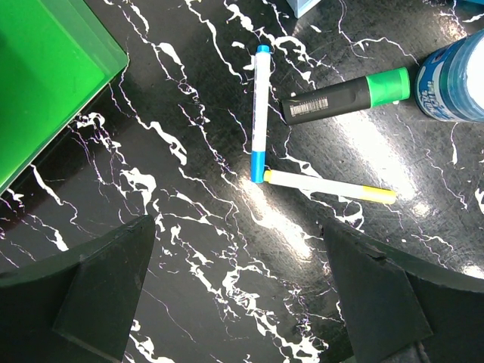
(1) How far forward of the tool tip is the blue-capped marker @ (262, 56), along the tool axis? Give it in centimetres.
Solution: 17.0 centimetres
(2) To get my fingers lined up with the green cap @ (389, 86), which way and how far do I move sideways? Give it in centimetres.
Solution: Right by 12.3 centimetres
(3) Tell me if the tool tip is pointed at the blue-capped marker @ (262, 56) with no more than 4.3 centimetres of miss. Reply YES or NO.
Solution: YES
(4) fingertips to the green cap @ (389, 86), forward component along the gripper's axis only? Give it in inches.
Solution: 5.5 inches
